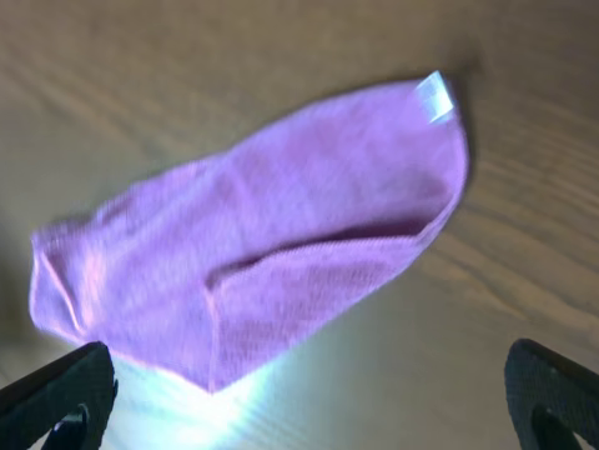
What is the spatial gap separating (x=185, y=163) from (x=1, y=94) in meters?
0.16

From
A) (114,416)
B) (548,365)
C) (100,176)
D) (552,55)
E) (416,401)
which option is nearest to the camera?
(548,365)

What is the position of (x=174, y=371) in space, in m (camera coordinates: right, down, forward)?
(-0.098, 0.115, 0.318)

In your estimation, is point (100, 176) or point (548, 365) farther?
point (100, 176)

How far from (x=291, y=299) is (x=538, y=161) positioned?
0.605ft

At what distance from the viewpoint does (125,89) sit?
29.5cm

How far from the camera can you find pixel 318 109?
0.881ft

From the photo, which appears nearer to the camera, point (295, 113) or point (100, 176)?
point (295, 113)

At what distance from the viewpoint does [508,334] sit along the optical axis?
0.873ft

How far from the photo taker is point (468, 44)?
0.25 metres

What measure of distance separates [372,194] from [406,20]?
11.0 cm

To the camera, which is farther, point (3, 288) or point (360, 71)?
point (3, 288)

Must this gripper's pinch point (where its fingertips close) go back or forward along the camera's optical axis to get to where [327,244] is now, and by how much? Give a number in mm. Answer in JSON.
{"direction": "forward", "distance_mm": 184}

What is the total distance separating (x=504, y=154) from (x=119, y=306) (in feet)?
0.98

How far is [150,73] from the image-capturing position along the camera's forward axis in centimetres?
29.0

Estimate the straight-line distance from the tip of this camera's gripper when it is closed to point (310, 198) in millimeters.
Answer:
191

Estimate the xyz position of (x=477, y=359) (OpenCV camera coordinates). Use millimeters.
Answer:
(121, 91, 273)

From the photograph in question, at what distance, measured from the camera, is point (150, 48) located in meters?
0.29

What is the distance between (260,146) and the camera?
0.921 ft

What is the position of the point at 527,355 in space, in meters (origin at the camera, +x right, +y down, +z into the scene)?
(0.049, 0.028, 0.086)

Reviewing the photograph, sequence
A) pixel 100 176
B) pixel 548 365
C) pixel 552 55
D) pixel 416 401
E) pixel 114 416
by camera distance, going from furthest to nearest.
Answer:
pixel 114 416 → pixel 100 176 → pixel 416 401 → pixel 552 55 → pixel 548 365

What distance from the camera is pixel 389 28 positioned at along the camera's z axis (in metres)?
0.25

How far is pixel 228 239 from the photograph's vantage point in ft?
0.97

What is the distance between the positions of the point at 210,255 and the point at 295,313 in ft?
0.25

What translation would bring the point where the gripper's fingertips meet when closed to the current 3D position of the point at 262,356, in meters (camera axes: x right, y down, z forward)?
(-0.028, 0.064, 0.208)

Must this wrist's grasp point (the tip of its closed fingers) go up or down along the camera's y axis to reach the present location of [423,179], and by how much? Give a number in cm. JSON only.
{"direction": "up", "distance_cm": 6.4}

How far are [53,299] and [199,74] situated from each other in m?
0.22
